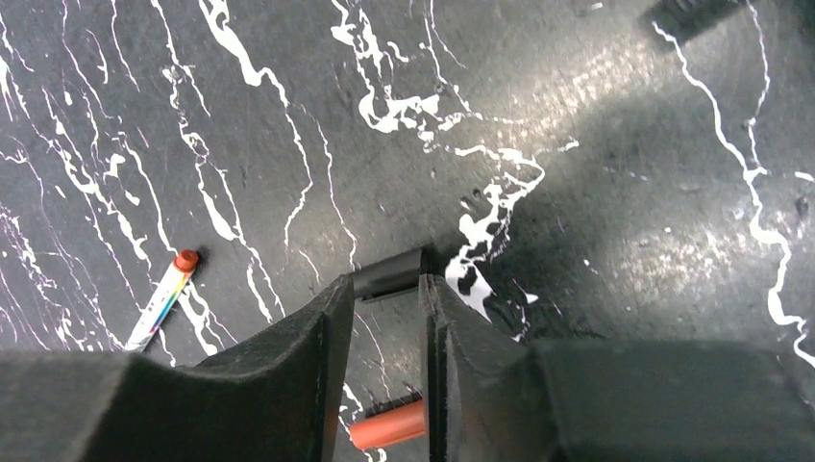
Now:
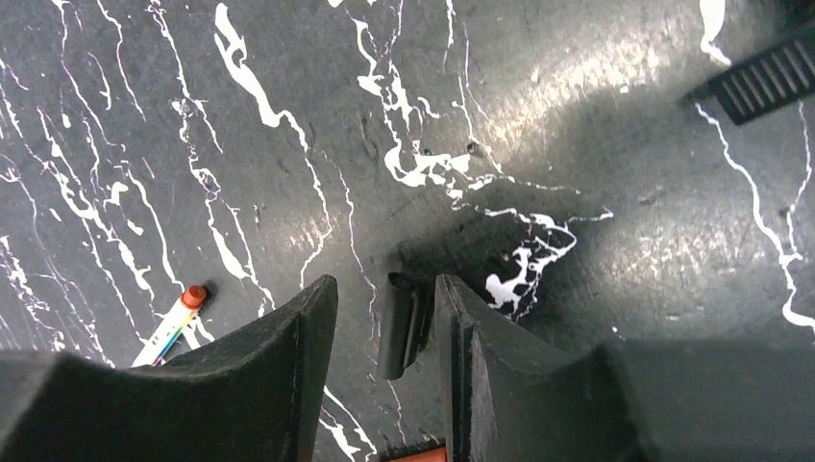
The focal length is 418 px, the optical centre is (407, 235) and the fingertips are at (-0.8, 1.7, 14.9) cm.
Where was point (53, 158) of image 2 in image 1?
[57, 136]
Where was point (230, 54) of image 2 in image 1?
[214, 17]
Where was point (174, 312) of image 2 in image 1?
[167, 275]
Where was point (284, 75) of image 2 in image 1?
[263, 33]
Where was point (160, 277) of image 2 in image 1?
[156, 246]
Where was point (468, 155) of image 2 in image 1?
[437, 96]
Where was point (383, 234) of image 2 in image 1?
[361, 183]
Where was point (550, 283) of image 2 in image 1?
[521, 219]
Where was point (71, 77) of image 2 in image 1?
[71, 55]
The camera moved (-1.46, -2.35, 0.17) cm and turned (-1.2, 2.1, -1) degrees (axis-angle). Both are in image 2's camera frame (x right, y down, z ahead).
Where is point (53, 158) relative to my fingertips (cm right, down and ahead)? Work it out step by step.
Match in image 1: (57, 136)
Lens distortion: small
With the camera's turn undone = (57, 136) rotated by (1.2, -2.1, 1) degrees = (30, 117)
Disparity in y = 117 - 158 = -41 px
Pixels from centre = 117 - 235 = -118 px
Depth = (focal length * move down - pixels from centre * move ahead) / disparity = (418 * (-2.35) - (-118) * 0.17) / (-41) = (-982.3 - (-20.06)) / (-41) = -962.24 / (-41) = 23.5 cm
Right of the camera ~ -20.2 cm
Down from the camera ~ -4.4 cm
From the fingertips = (right, down, depth) - fingertips = (-20.2, -4.4, 23.5) - (-0.8, 1.7, 14.9) = (-19.4, -6.1, 8.6) cm
Is that point where the fingertips would close? no
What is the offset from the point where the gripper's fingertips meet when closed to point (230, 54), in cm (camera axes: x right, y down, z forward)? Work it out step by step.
Match in image 1: (214, 17)
Lens distortion: small
With the camera's turn undone = (214, 17) rotated by (1.2, -2.1, 1) degrees = (197, -2)
Disparity in y = -2 - 54 = -56 px
Pixels from centre = -2 - 235 = -237 px
Depth = (focal length * move down - pixels from centre * move ahead) / disparity = (418 * (-2.35) - (-237) * 0.17) / (-56) = (-982.3 - (-40.29)) / (-56) = -942.01 / (-56) = 16.8 cm
Right of the camera = (x - centre x) * depth / focal length = (230 - 407) * 16.8 / 418 = -7.1 cm
Down from the camera = (y - centre y) * depth / focal length = (54 - 235) * 16.8 / 418 = -7.3 cm
From the fingertips = (right, down, depth) - fingertips = (-7.1, -7.3, 16.8) - (-0.8, 1.7, 14.9) = (-6.3, -9.0, 1.9) cm
Is that point where the fingertips would close? no
